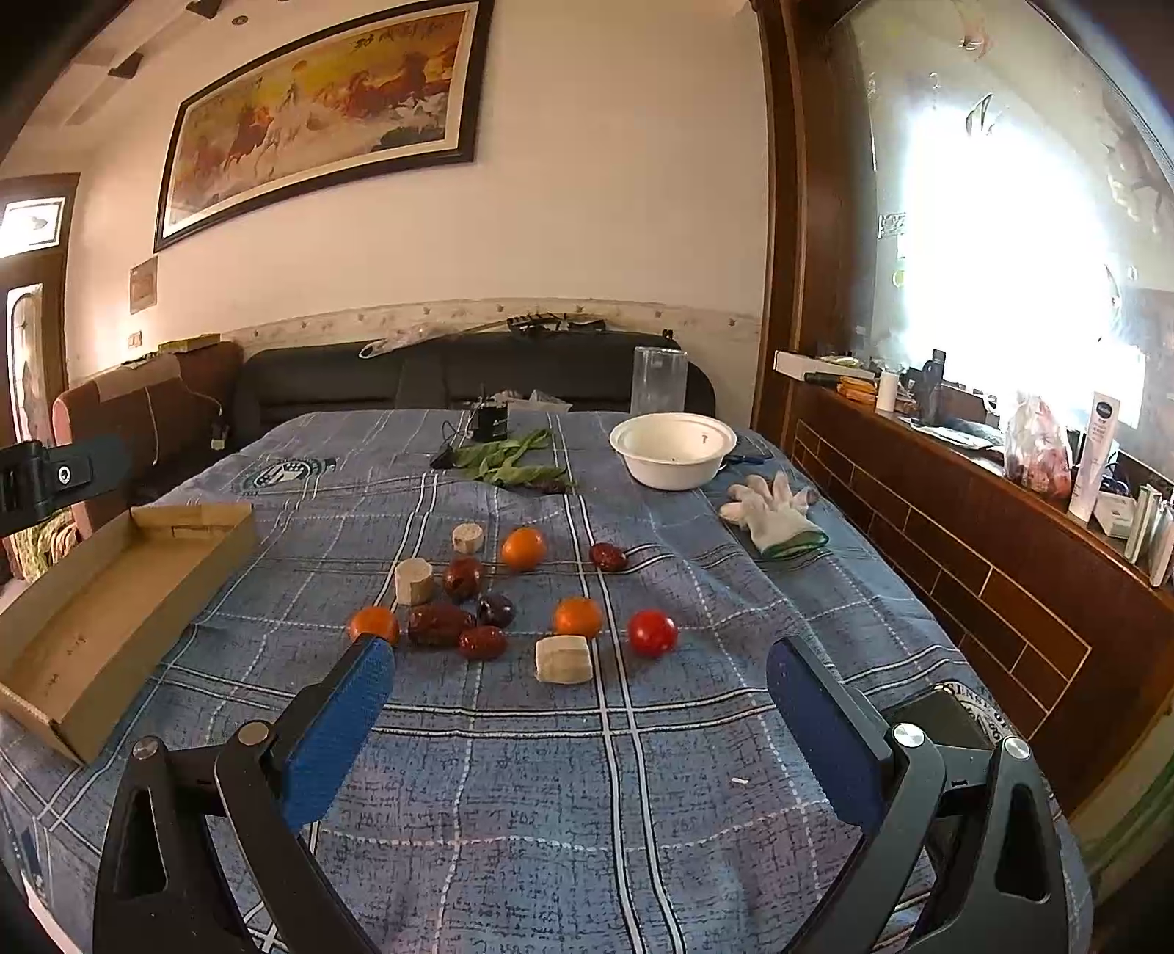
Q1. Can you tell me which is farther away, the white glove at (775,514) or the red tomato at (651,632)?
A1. The white glove.

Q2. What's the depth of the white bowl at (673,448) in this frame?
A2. 57.1 cm.

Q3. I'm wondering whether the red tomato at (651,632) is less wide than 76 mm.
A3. Yes.

